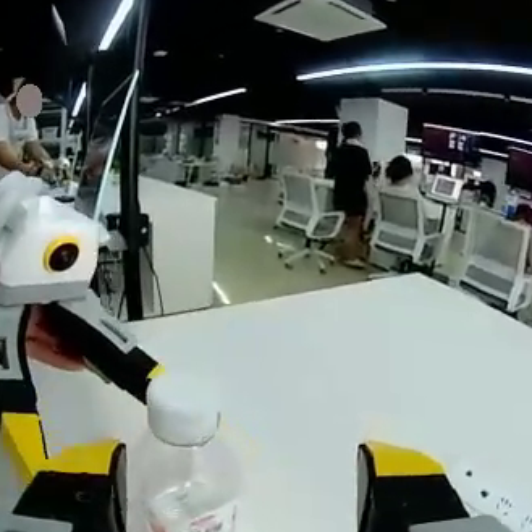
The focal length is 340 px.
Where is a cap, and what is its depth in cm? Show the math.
Position in the image: (181, 401)
Opposite edges: (147, 409), (217, 409)
Size in pixels = 217 − 147 = 70 px
True size ≈ 3.0 cm
Depth = focal length × true size ÷ size in pixels = 340 × 3.0 ÷ 70 = 14.6 cm
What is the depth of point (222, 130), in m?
4.786
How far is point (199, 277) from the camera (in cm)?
212.3
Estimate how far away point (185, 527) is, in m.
0.146
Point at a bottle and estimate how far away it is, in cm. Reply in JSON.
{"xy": [193, 477], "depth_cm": 14.2}
